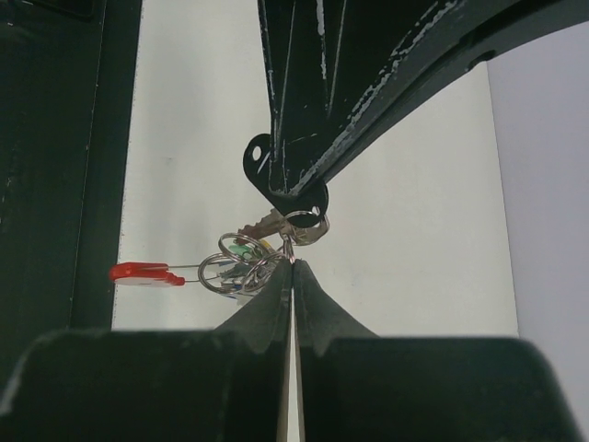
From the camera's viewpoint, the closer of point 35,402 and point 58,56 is point 35,402.
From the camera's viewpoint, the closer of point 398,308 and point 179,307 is point 179,307.
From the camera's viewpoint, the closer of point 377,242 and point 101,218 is point 101,218.
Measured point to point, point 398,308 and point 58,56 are 53 centimeters apart.
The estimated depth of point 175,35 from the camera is 44 centimeters.
